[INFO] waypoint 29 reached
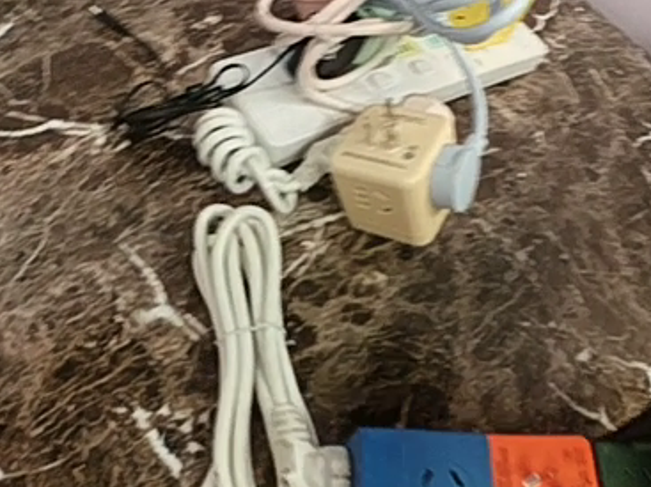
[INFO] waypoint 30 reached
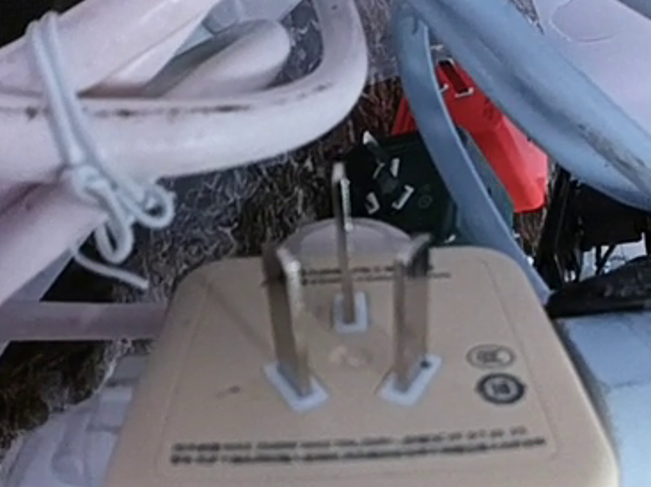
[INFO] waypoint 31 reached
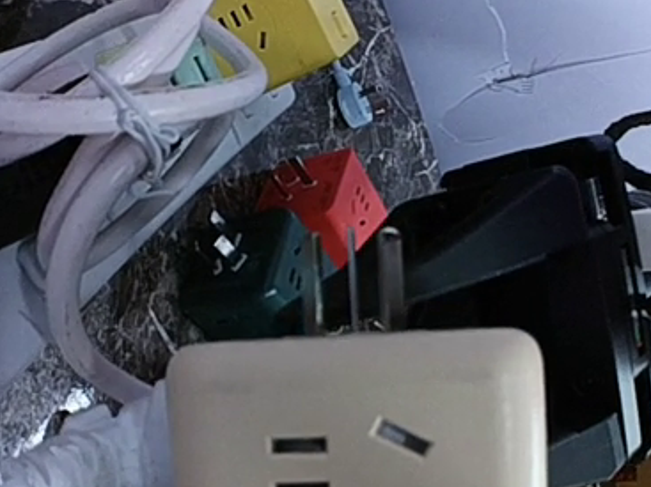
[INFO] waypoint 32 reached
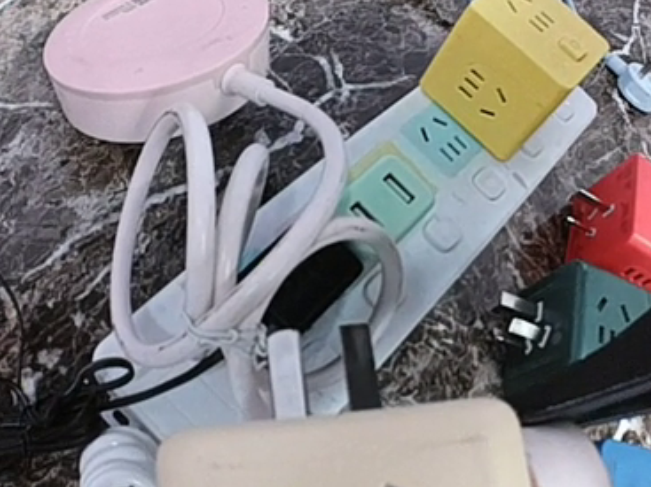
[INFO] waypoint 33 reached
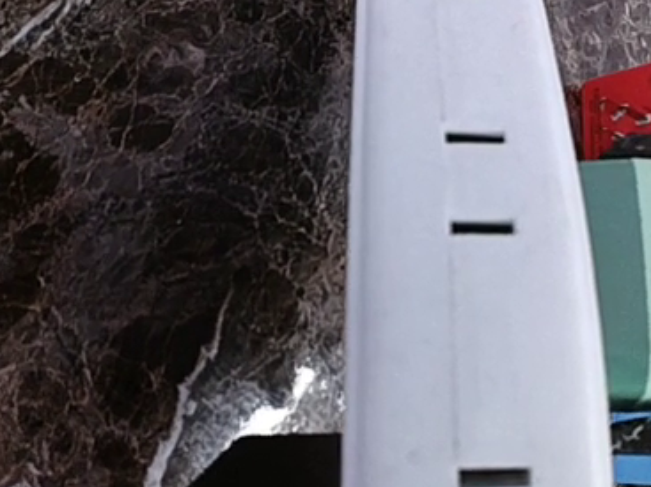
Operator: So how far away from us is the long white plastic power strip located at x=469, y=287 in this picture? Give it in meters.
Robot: 0.067
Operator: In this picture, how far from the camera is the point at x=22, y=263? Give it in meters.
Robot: 0.147
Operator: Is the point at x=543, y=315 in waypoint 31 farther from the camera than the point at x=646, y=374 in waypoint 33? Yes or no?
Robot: Yes.
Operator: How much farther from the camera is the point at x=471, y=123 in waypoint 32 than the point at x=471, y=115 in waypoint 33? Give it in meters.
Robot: 0.211
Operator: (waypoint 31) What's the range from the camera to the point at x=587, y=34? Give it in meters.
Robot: 0.649
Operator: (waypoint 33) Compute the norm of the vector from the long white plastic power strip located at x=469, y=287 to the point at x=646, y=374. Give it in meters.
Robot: 0.036
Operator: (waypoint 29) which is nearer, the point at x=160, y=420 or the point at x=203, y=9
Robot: point at x=160, y=420
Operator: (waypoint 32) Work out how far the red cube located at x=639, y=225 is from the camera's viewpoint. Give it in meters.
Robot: 0.262
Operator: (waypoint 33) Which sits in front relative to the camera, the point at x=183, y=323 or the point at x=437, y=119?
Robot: point at x=437, y=119
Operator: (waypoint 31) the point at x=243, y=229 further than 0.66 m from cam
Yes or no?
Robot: No.
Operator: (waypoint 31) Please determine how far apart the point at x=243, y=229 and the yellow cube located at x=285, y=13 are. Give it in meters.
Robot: 0.108
